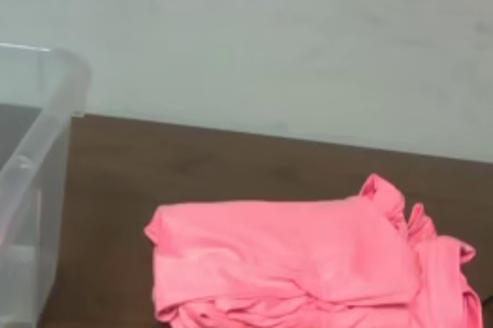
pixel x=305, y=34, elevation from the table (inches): 4
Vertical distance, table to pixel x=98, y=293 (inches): 0
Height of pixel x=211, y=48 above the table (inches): 3
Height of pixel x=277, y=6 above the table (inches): 5
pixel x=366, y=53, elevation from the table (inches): 4
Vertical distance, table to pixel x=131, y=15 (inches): 4
